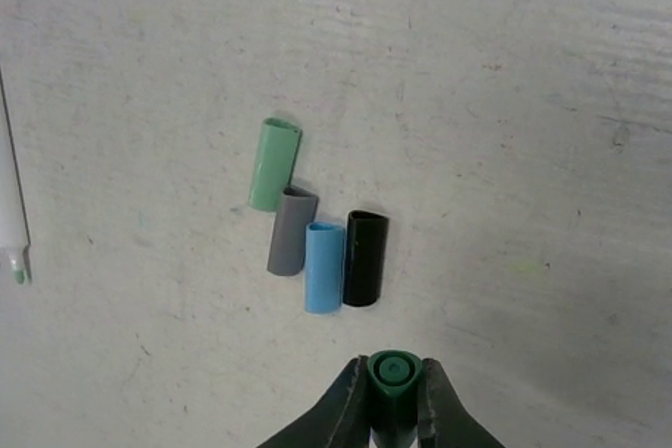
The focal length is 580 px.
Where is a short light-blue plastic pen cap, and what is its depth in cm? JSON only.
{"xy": [324, 235], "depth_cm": 19.1}
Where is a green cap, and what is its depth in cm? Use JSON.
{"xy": [278, 146], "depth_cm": 19.0}
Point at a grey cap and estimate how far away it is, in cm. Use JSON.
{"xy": [297, 204], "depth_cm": 19.3}
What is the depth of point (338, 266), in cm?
19.6
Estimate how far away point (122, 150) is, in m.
0.238
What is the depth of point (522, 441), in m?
0.188
